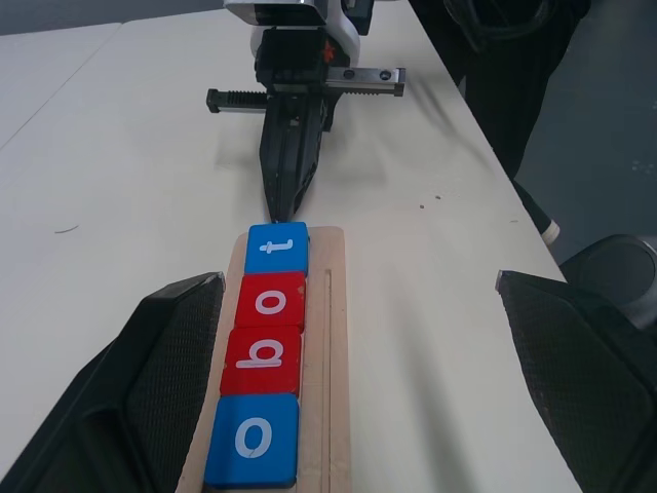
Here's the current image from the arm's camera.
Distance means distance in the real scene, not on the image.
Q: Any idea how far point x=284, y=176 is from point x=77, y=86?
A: around 32.4cm
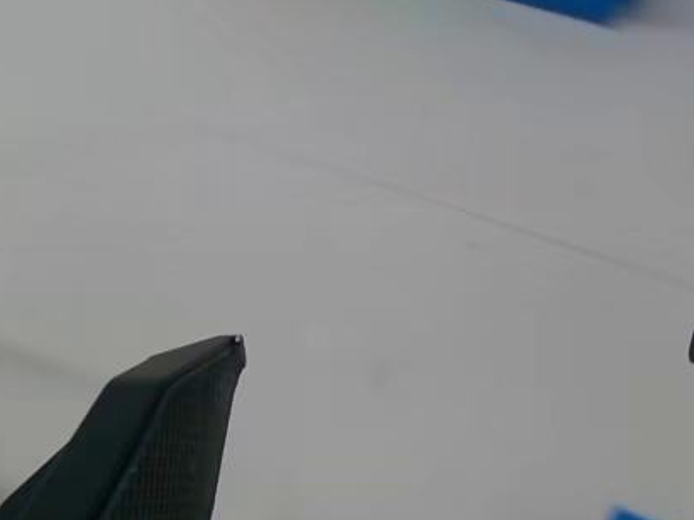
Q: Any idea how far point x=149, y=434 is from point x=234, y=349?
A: around 3.3cm
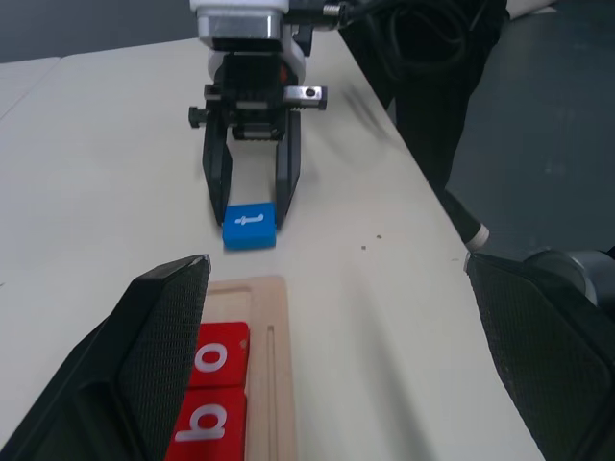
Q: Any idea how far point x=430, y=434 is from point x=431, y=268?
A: around 8.9cm
